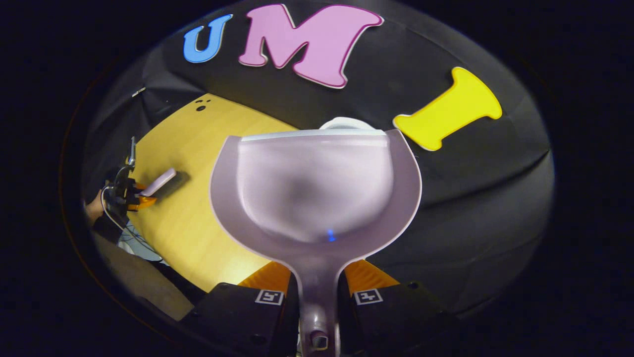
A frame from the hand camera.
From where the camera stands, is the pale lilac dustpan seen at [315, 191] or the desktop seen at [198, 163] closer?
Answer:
The pale lilac dustpan is closest.
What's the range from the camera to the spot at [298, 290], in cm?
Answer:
Around 7.8 cm.
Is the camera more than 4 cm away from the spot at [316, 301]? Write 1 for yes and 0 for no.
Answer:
1
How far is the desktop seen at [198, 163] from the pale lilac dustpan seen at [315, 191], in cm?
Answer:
They're about 51.1 cm apart.
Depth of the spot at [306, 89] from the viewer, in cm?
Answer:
Roughly 38.7 cm.
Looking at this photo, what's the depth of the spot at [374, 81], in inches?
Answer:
The camera is 10.9 in from the spot at [374, 81].
